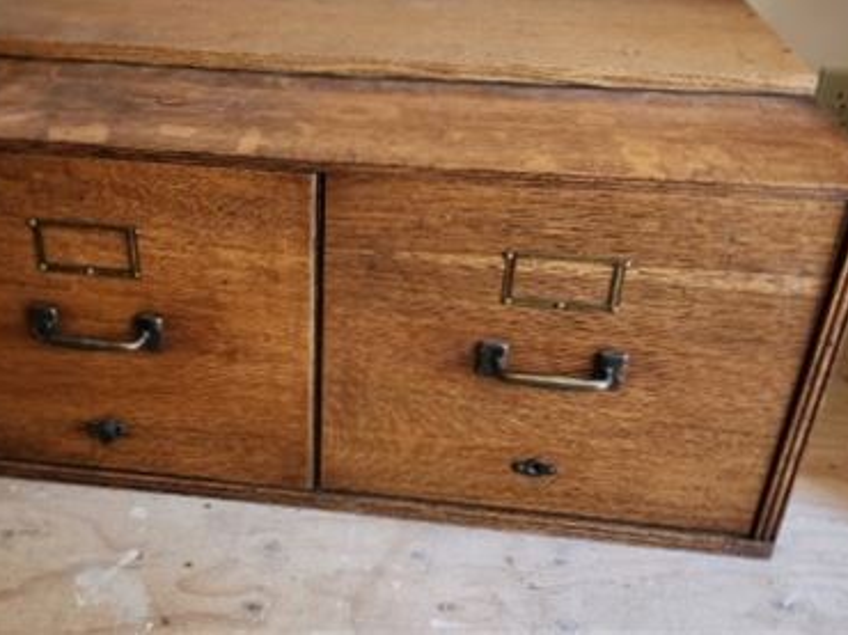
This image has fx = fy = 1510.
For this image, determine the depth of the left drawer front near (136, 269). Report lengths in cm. That's 121.9 cm.
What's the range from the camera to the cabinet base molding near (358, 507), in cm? 131.6 cm, roughly.
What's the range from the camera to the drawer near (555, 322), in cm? Depth: 119.2 cm.
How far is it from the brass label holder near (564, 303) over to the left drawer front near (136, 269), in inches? Looks like 13.5 in.
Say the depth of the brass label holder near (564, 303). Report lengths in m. It's roughly 1.181 m from the lens.
